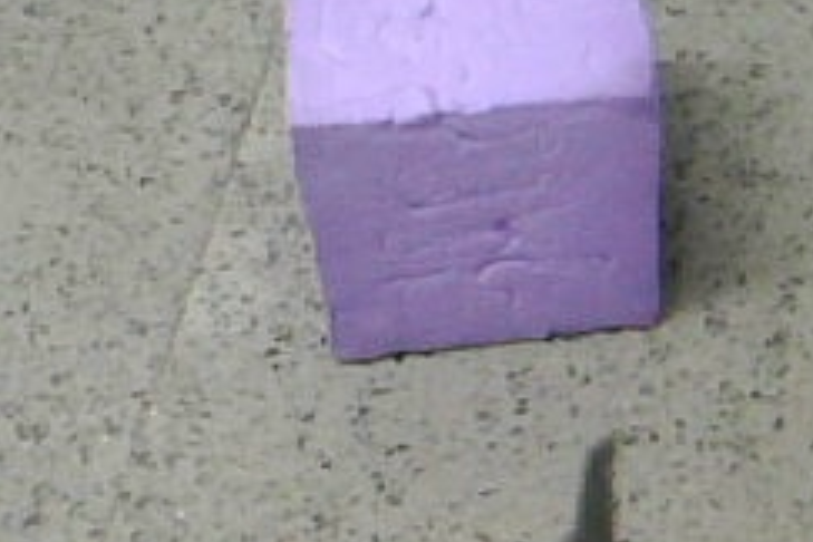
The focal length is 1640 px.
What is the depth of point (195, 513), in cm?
27.5
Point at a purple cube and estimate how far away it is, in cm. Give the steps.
Pixel: (470, 25)
Opposite edges: (291, 126), (658, 92)
Size in the image = sqrt((658 - 291)^2 + (126 - 92)^2) = 369 px
Real size: about 5.6 cm
Depth = focal length * real size / size in the image = 1640 * 5.6 / 369 = 24.9 cm
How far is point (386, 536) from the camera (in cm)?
27.0
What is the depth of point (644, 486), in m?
0.274
